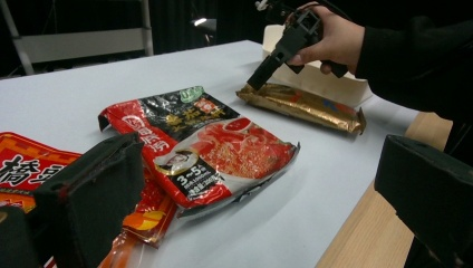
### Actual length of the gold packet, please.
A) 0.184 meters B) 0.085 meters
A

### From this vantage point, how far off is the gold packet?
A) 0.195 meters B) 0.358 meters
B

